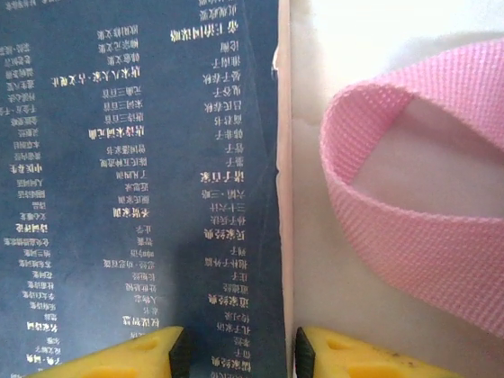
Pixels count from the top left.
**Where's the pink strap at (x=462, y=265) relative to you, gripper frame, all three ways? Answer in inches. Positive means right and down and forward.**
1.8, -1.2, -0.3

